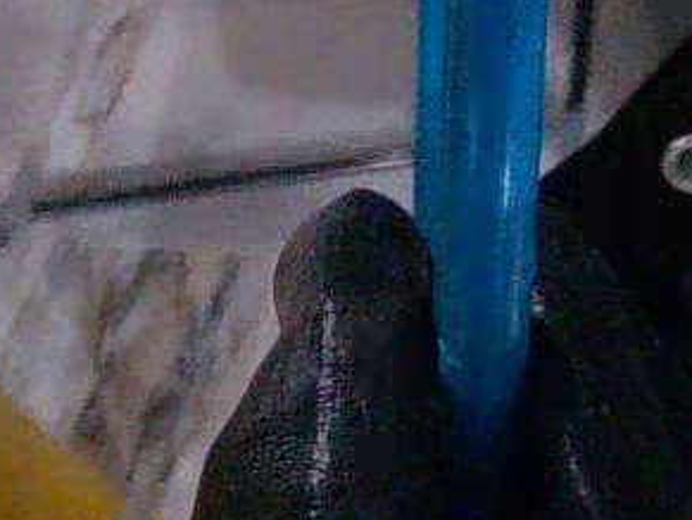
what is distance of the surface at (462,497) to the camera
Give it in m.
0.071
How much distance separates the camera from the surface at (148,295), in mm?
861
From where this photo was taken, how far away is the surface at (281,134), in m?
0.911
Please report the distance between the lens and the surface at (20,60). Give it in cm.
94.8
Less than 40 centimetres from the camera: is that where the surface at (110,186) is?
No
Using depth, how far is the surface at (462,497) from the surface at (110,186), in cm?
86.1
